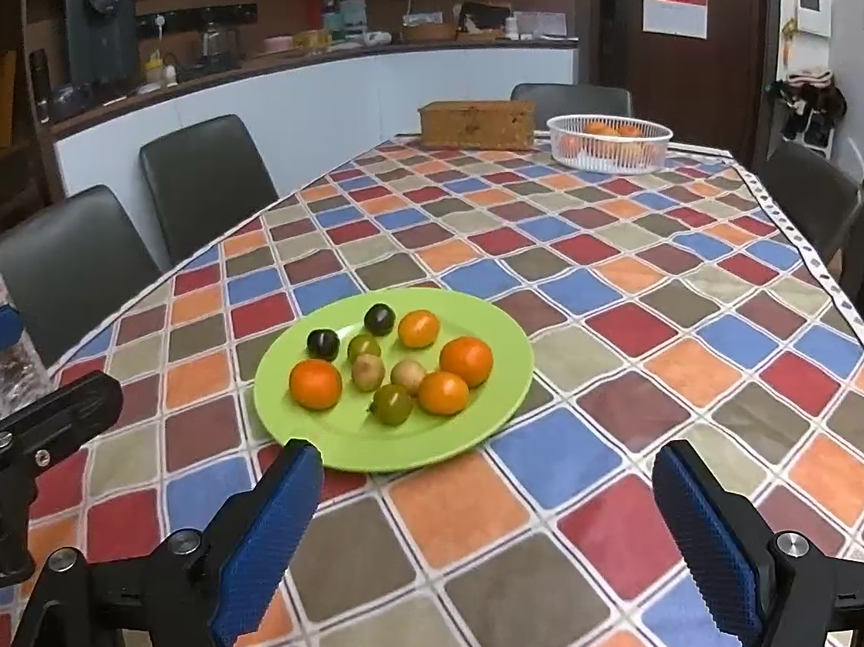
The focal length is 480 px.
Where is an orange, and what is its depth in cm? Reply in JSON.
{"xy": [465, 357], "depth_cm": 34.2}
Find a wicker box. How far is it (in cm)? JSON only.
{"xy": [448, 123], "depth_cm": 100.9}
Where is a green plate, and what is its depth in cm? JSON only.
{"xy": [349, 438], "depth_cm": 30.8}
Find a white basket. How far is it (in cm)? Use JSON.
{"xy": [578, 147], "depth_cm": 87.3}
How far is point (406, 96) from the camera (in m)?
2.002
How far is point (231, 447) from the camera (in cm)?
30.5
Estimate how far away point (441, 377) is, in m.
0.327
